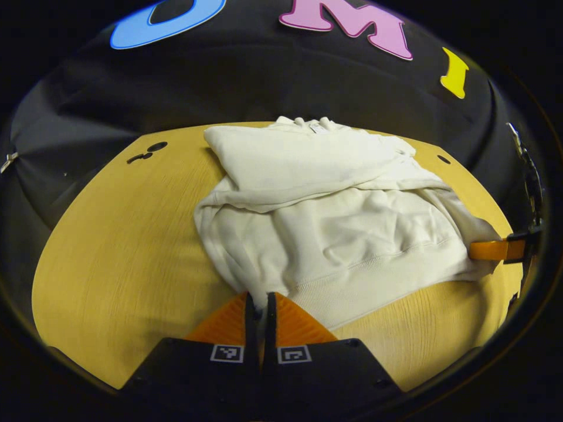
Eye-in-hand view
Straight-line distance, the cream sweatshirt seen at x=335, y=223 to the wooden table seen at x=124, y=234?
[A] 4.0 in
[B] 6.2 in
[C] 9.8 in

C

what is distance of the cream sweatshirt seen at x=335, y=223 to the camera
[A] 7.1 in
[B] 4.3 in
[C] 11.6 in

A

Camera-to-wooden table seen at x=124, y=234 range?
[A] 6.7 in
[B] 13.6 in

A

Answer this for the image: the spot at pixel x=179, y=101 closer to the camera than the spot at pixel x=165, y=332?
[A] Yes
[B] No

B

Between the spot at pixel x=419, y=221 and the spot at pixel x=311, y=328, which is further from where the shot was taken?
[A] the spot at pixel x=311, y=328
[B] the spot at pixel x=419, y=221

B

How much extra distance from the camera does the spot at pixel x=168, y=238 have compared with the spot at pixel x=213, y=307?
[A] 0.6 in
[B] 3.6 in
[C] 1.0 in
[D] 1.9 in

D

